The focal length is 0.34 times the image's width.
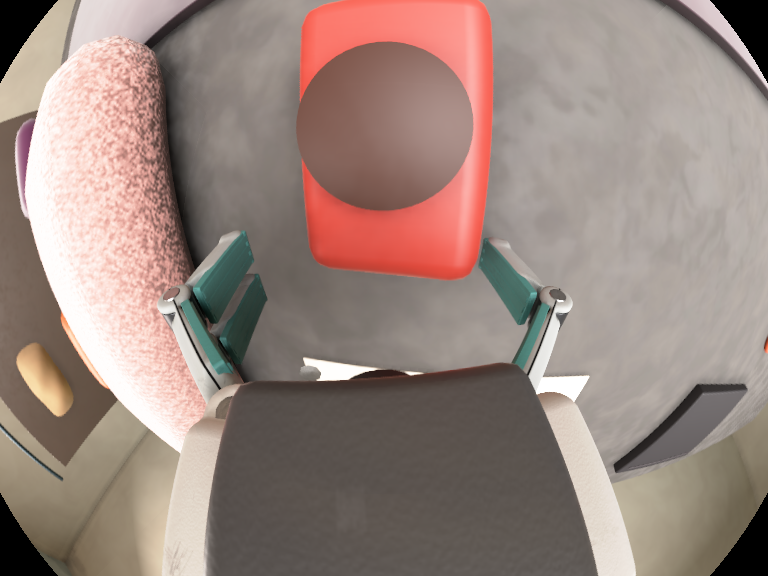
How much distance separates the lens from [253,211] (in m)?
0.18

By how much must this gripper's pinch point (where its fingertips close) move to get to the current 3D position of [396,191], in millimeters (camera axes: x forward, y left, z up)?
(-51, -12, 16)

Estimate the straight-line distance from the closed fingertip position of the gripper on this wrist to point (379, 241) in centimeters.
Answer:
2.7

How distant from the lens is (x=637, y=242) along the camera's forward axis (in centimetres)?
12.3

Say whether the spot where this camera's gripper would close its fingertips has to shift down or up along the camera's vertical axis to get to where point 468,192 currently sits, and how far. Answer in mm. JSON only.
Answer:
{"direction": "up", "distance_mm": 20}

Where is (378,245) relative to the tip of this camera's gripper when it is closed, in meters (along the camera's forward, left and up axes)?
(-0.025, -0.005, 0.002)

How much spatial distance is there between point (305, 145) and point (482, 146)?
0.06 meters

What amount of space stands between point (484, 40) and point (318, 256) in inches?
4.56

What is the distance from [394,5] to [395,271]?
11.3 cm

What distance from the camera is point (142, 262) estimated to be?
0.13 meters

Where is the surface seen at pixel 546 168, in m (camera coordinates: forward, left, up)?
(0.123, -0.096, 0.070)

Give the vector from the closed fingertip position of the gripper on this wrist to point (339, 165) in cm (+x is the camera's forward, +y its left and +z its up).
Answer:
(-5.3, 0.7, 2.5)

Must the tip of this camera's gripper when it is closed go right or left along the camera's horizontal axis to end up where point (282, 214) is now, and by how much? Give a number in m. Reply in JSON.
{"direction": "left", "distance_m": 0.066}

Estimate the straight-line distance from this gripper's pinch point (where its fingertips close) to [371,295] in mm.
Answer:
64

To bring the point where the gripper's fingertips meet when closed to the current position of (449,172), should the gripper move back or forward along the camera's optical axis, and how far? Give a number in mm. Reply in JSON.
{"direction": "back", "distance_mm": 56}

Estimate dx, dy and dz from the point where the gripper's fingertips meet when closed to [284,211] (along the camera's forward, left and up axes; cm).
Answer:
(4.2, 6.4, 3.9)

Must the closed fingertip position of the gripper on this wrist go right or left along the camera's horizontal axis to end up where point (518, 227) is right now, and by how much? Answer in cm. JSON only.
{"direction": "right", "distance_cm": 9.1}

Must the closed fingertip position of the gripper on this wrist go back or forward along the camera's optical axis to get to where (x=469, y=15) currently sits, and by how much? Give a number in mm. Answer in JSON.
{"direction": "back", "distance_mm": 78}

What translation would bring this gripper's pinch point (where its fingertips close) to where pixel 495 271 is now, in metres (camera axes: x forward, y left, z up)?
(-0.013, -0.062, -0.007)

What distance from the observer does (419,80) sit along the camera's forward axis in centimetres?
6.0
